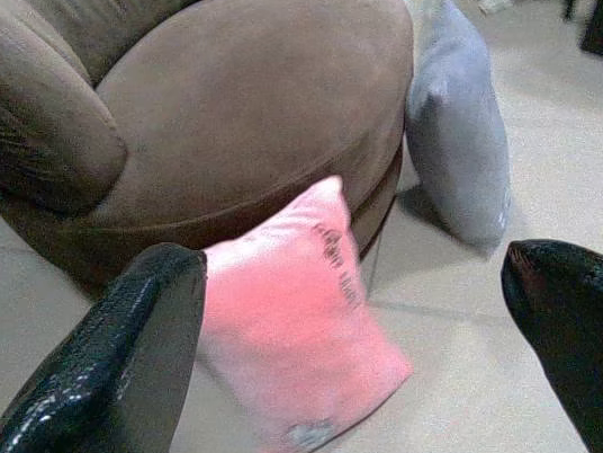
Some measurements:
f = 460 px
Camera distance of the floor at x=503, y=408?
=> Around 67.5 cm.
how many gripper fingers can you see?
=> two fingers
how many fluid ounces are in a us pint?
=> 16 fluid ounces
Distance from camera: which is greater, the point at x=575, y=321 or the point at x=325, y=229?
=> The point at x=325, y=229 is the more distant one.
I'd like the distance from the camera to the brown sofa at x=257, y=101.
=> Roughly 60.3 cm from the viewpoint.
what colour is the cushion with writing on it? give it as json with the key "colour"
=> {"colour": "pink"}
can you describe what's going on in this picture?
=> a brown upholstered seat with a rounded front stands on a pale tiled floor, with a pink cushion and a grey one resting against it. the dark, shiny gripper fingers show at the left and right edges.
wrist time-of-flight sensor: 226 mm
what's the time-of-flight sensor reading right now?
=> the time-of-flight sensor reads 226 mm.
